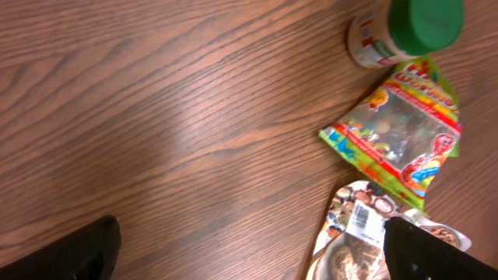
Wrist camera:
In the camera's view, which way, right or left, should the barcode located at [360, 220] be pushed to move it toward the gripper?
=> left
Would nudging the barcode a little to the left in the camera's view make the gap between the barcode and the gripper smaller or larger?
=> smaller
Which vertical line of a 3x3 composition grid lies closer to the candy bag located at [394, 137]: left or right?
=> right
